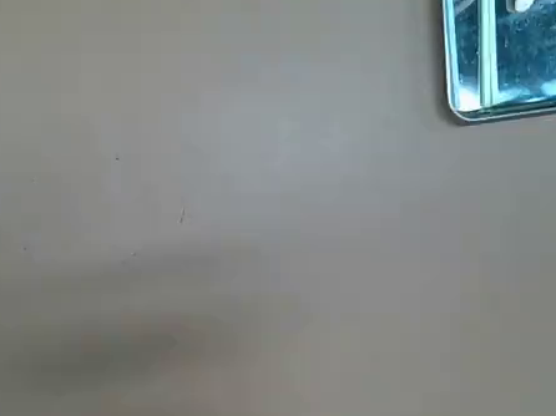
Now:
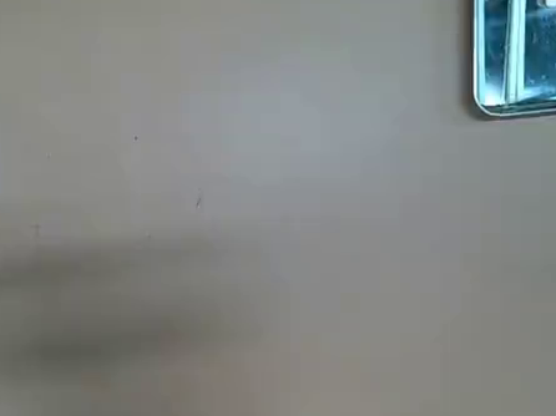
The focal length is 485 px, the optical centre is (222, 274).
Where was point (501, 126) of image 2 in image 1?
[478, 130]
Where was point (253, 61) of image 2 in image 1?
[231, 77]
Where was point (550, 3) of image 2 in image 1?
[519, 7]
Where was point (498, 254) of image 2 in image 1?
[482, 256]
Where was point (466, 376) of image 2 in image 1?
[457, 379]
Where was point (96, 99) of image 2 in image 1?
[79, 119]
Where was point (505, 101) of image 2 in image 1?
[481, 106]
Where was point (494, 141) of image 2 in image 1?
[472, 145]
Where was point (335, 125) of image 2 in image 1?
[314, 135]
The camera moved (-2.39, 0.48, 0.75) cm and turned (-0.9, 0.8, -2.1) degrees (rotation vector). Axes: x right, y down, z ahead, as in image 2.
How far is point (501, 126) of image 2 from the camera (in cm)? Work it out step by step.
In image 1: (478, 130)
Lens distortion: small
Corrected for the turn = (478, 130) rotated by (0.9, -0.8, 2.1) degrees = (476, 132)
Parallax in x = 476 − 501 = -25 px
Pixels from centre = 476 − 222 = 254 px
Depth = (focal length × move right − pixels from centre × move ahead) / parallax = (485 × (-2.39) − 254 × 0.75) / (-25) = (-1159.15 − 190.5) / (-25) = -1349.65 / (-25) = 54.0 cm
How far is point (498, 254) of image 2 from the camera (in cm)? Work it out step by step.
In image 1: (482, 256)
Lens distortion: small
Corrected for the turn = (482, 256) rotated by (0.9, -0.8, 2.1) degrees = (474, 258)
Parallax in x = 474 − 498 = -24 px
Pixels from centre = 474 − 222 = 252 px
Depth = (focal length × move right − pixels from centre × move ahead) / parallax = (485 × (-2.39) − 252 × 0.75) / (-24) = (-1159.15 − 189) / (-24) = -1348.15 / (-24) = 56.2 cm
